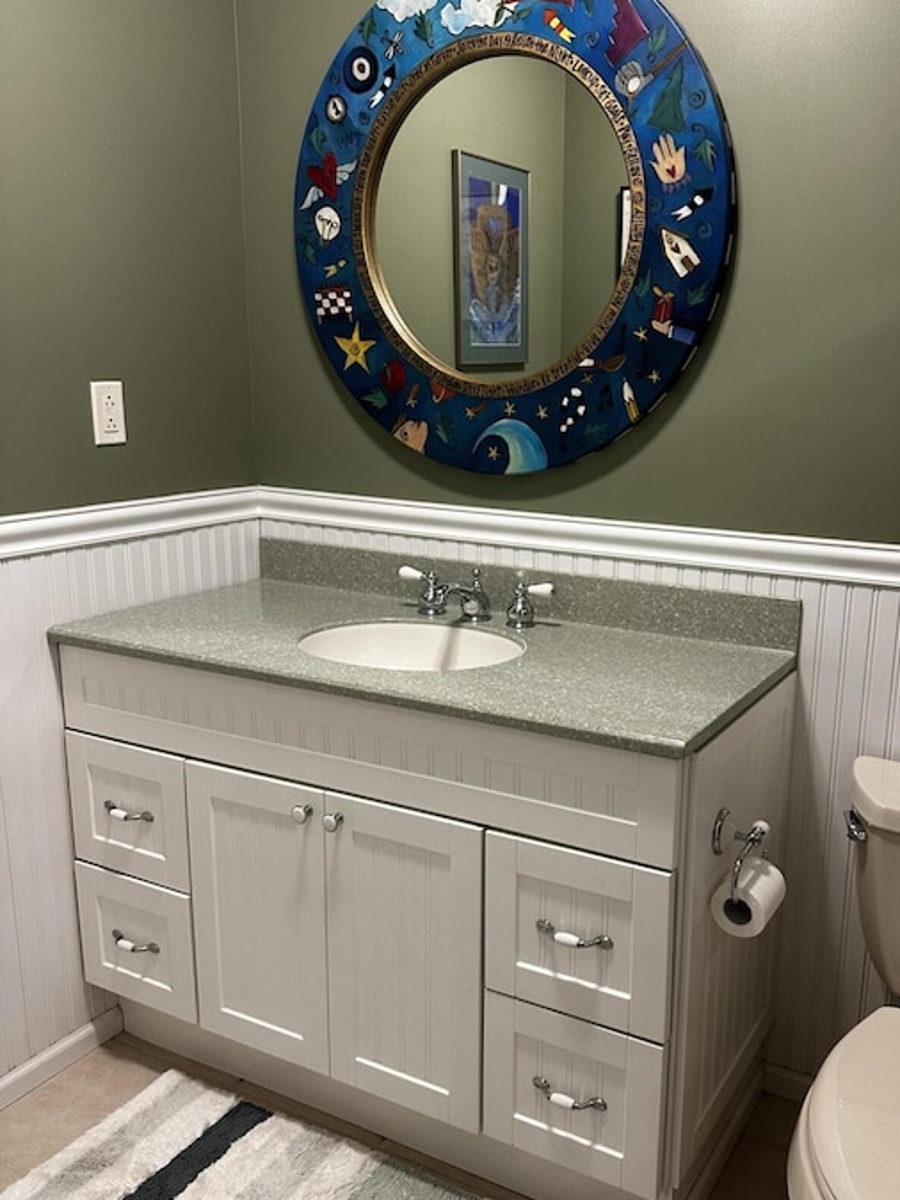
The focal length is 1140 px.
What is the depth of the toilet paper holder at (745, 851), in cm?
165.3
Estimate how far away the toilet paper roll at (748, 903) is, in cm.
160.9
